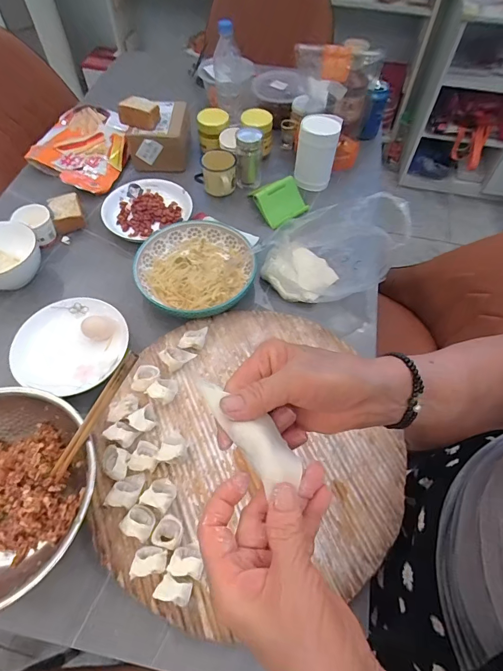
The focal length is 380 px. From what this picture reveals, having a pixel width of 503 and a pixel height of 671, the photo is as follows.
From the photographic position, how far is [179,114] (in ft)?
2.802

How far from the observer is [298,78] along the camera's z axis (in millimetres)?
956

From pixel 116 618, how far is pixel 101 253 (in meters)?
0.594

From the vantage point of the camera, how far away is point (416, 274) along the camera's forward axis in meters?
0.933

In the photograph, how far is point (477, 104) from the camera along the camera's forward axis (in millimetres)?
1718

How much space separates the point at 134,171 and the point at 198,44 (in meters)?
1.430

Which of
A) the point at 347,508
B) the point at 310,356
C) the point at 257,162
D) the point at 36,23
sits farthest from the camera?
the point at 36,23

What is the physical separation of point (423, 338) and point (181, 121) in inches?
29.49

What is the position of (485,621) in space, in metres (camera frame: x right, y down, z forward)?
(0.197, 0.241, 0.324)

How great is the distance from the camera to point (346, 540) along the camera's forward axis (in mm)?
476

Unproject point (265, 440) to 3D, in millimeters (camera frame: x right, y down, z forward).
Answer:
(9, 68, 247)

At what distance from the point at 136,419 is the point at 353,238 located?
474 mm

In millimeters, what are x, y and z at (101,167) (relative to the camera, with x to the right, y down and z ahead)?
(-330, -372, 849)

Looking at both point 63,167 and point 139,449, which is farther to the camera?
point 63,167

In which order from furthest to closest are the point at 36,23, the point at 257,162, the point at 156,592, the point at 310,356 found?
the point at 36,23
the point at 257,162
the point at 156,592
the point at 310,356

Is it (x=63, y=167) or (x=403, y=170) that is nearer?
(x=63, y=167)

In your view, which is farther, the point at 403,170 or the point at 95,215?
the point at 403,170

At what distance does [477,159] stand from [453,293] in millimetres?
1451

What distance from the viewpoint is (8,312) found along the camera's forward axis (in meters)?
0.654

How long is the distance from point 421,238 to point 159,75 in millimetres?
1289

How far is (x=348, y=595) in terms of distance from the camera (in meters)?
0.446

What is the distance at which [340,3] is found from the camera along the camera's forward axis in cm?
180.3

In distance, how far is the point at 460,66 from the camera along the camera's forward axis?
5.356ft
